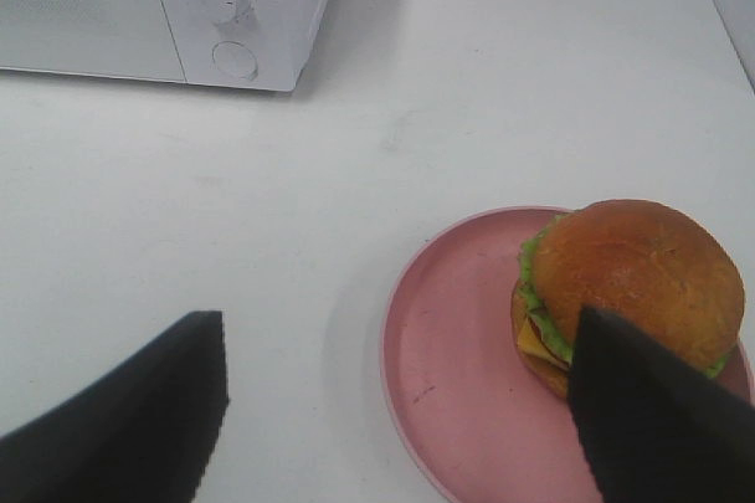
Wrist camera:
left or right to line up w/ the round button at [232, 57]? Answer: left
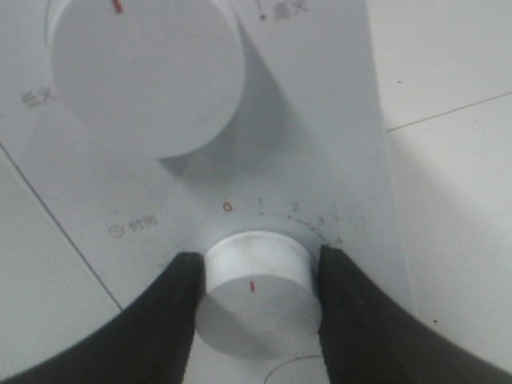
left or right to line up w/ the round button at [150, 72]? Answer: left
